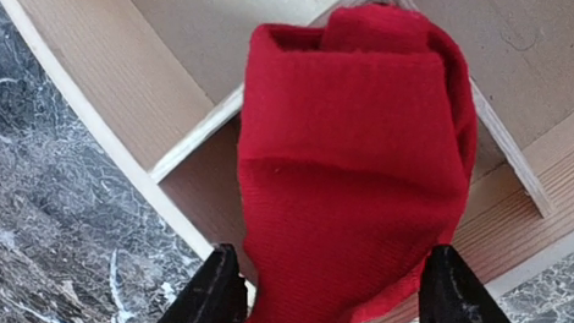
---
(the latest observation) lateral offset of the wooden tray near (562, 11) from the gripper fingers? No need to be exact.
right: 3 inches
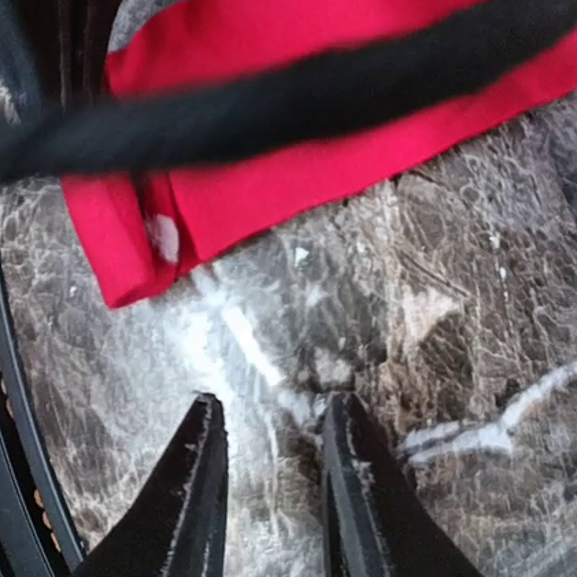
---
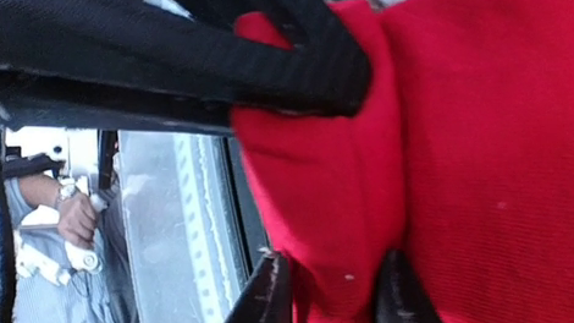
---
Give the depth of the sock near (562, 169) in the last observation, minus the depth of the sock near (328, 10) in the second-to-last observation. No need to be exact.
-3 inches
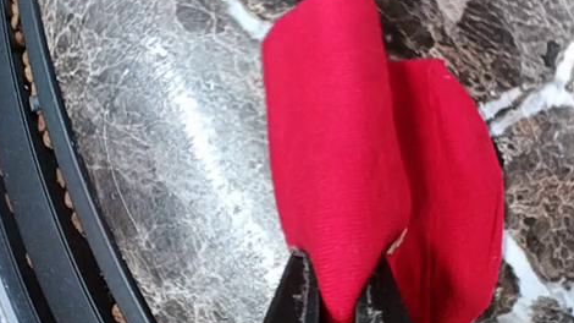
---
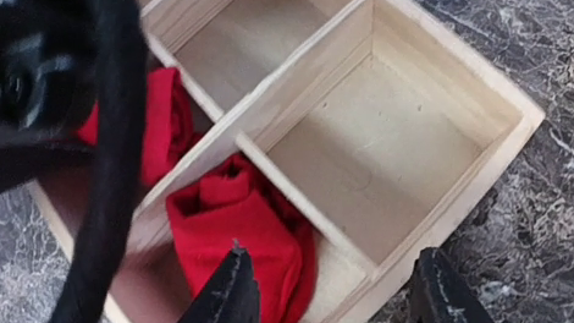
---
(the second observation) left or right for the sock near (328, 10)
right
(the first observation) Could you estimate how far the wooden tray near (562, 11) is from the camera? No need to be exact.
5 inches
